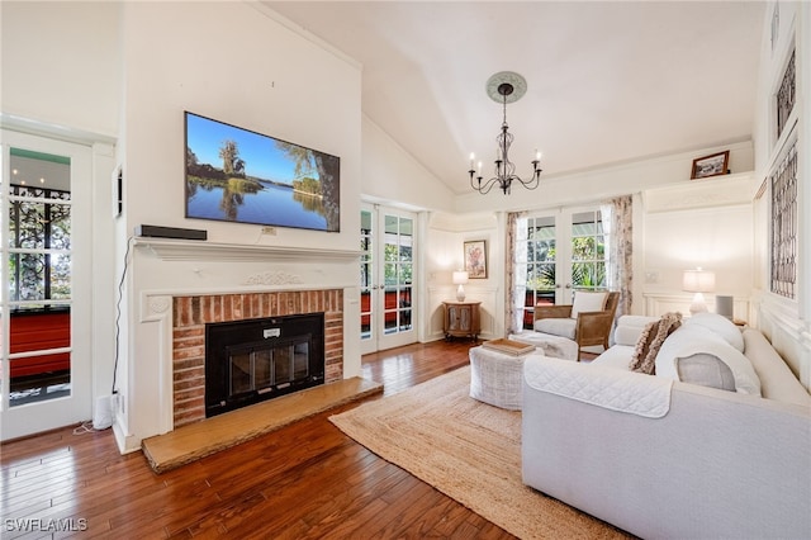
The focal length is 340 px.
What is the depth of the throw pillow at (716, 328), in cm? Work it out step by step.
Edge pixels: (685, 320), (744, 348)
Actual span ≈ 40.1 cm
Span in the image = sqrt((744 - 685)^2 + (348 - 320)^2) = 65 px
Depth = focal length * actual span / span in the image = 340 * 40.1 / 65 = 209.8 cm
